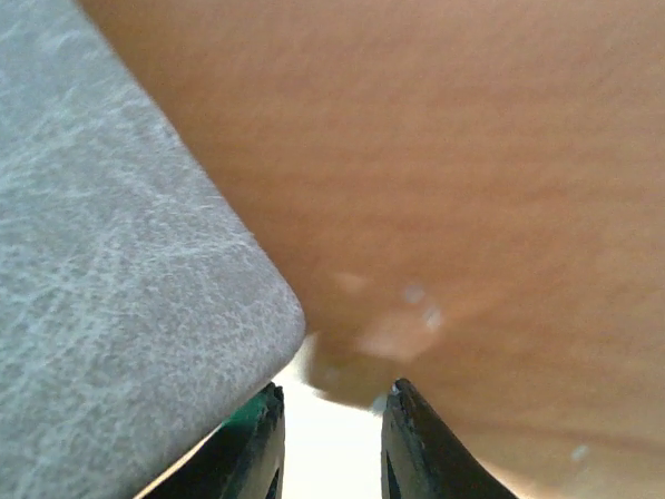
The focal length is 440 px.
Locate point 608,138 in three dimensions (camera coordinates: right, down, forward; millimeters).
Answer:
(47, -19, 74)

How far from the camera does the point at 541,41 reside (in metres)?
0.075

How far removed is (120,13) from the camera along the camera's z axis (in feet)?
0.343

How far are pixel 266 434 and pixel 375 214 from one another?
4.7cm

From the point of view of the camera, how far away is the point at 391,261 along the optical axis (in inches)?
3.57

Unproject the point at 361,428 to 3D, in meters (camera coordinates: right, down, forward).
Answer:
(0.007, 0.041, 0.100)

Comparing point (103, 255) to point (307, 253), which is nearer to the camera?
point (103, 255)

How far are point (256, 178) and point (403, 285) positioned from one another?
4.0 cm

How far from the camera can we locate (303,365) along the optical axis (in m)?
0.102

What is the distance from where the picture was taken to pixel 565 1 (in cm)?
7.3

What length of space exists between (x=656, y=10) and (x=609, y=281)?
0.145 feet

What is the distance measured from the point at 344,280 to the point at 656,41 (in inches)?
2.69

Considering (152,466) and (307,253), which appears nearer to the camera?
(152,466)

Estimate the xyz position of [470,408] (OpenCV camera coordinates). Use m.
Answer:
(0.028, 0.033, 0.090)

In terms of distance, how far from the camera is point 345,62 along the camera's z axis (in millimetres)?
87

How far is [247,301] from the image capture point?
0.251 feet

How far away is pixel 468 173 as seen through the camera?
0.082m

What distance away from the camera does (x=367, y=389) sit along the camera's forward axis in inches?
3.83

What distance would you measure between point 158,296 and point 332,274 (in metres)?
0.040

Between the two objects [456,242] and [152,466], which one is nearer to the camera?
[152,466]

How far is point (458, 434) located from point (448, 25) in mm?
81
